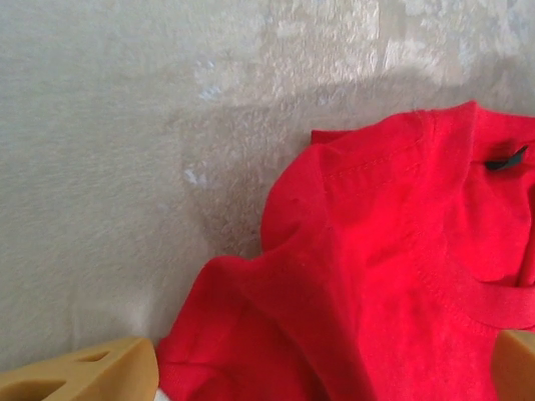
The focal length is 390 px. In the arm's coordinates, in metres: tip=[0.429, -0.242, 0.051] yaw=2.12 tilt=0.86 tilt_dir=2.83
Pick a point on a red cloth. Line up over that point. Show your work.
Red cloth: pixel (346, 339)
Where the gripper would land: (318, 349)
Offset right in the image ≈ 0.006 m
Offset up in the image ≈ 0.002 m
Image right, in the arm's axes = (cos(yaw), sin(yaw)) = (cos(2.12), sin(2.12)) = (-0.522, 0.853)
Image up, in the arm's axes = (-sin(yaw), cos(yaw)) = (-0.853, -0.522)
Move = offset right × image right + offset up × image up = 0.006 × (-0.522, 0.853) + 0.002 × (-0.853, -0.522) = (-0.005, 0.004) m
Target = tip + move = (0.429, -0.242) + (-0.005, 0.004) = (0.424, -0.238) m
Distance to move = √((-0.005)² + 0.004²) = 0.006 m
Lined up before moving (within 0.02 m)? 0.006 < 0.02, so yes
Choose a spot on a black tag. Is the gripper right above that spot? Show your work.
Black tag: pixel (495, 164)
Where the gripper would land: (318, 349)
Offset right in the image ≈ 0.123 m
Offset up in the image ≈ 0.062 m
Image right, in the arm's axes = (cos(yaw), sin(yaw)) = (cos(2.12), sin(2.12)) = (-0.522, 0.853)
Image up, in the arm's axes = (-sin(yaw), cos(yaw)) = (-0.853, -0.522)
Move = offset right × image right + offset up × image up = 0.123 × (-0.522, 0.853) + 0.062 × (-0.853, -0.522) = (-0.117, 0.073) m
Target = tip + move = (0.429, -0.242) + (-0.117, 0.073) = (0.312, -0.169) m
Distance to move = √((-0.117)² + 0.073²) = 0.138 m
Lined up (within 0.02 m)? 0.138 ≥ 0.02, so no
